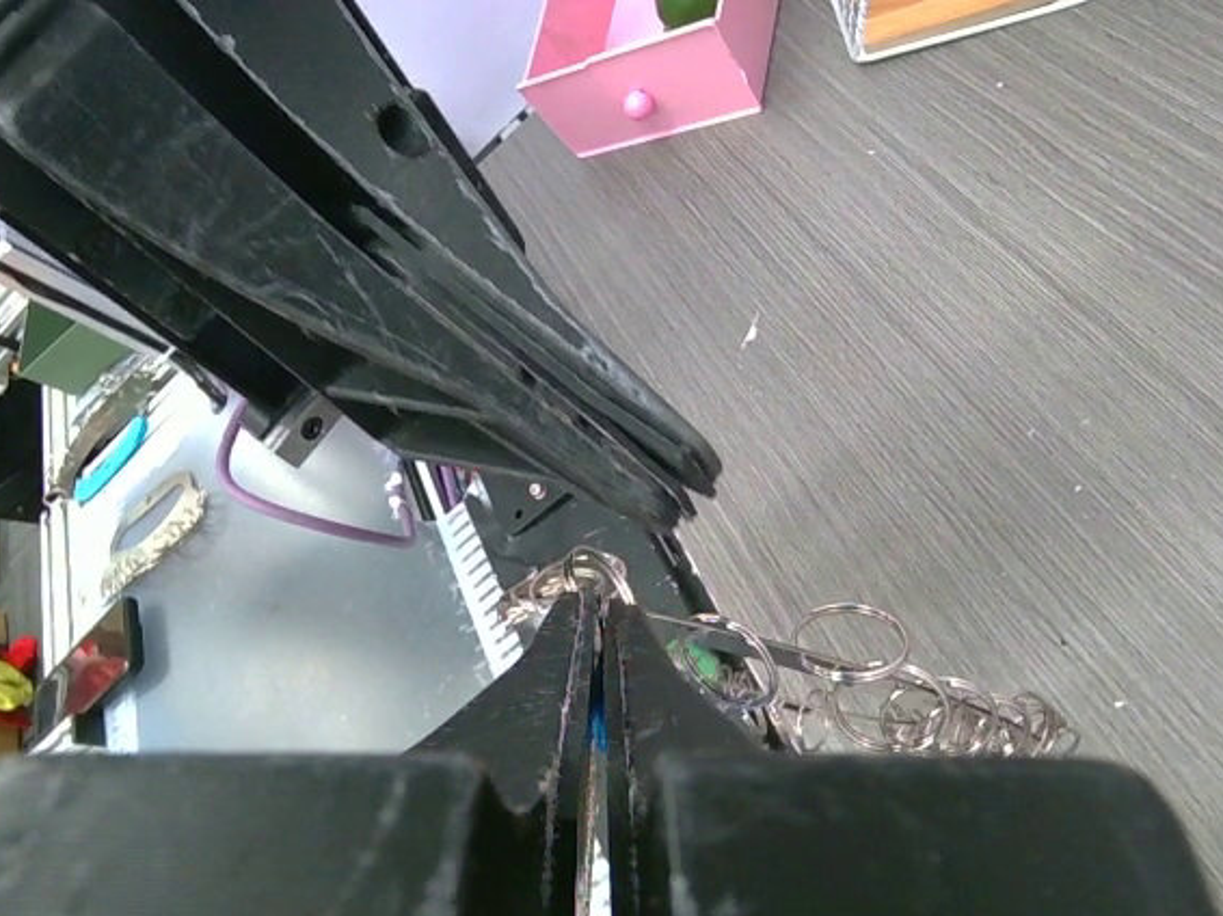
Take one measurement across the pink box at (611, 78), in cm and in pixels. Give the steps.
Physical size: about 15.6 cm
Edges: (526, 78), (763, 78)
Size in pixels = 763 - 526 = 237 px
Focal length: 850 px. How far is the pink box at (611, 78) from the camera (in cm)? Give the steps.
Depth = focal length * physical size / size in pixels = 850 * 15.6 / 237 = 55.9 cm
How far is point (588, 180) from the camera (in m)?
0.612
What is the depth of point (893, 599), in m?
0.400
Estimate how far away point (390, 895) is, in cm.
3.1
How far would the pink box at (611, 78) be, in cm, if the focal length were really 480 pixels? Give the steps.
Depth = focal length * physical size / size in pixels = 480 * 15.6 / 237 = 31.6 cm
